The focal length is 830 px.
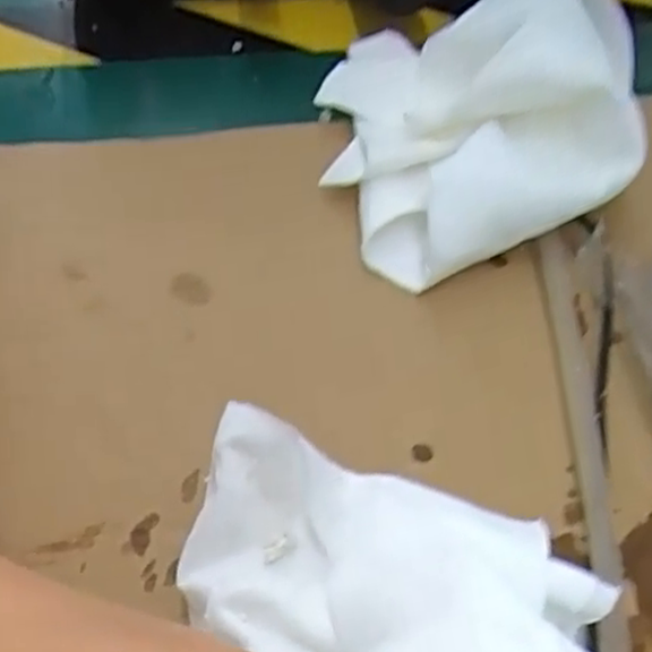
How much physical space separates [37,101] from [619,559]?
0.252 metres

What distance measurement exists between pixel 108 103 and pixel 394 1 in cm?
11.7

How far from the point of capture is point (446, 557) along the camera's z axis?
0.167m

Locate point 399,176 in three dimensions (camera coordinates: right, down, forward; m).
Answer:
(0.022, -0.045, 0.270)

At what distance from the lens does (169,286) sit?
0.817 feet

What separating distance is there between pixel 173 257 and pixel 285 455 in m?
0.100

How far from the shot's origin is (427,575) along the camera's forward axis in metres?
0.165

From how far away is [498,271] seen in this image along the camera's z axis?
0.845ft

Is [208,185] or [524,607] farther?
[208,185]

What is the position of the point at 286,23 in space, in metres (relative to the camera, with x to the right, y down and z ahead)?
(-0.016, -0.117, 0.350)

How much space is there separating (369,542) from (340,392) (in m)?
0.091

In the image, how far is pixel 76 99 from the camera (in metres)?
0.317

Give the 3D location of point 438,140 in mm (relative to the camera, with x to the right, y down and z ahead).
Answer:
(35, -56, 273)

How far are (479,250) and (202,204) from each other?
0.090 metres

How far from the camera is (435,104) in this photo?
0.278m

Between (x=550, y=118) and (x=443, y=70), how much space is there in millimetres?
43

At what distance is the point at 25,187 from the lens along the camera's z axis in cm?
27.0

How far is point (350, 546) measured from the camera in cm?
17.3

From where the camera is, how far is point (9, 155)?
11.06 inches
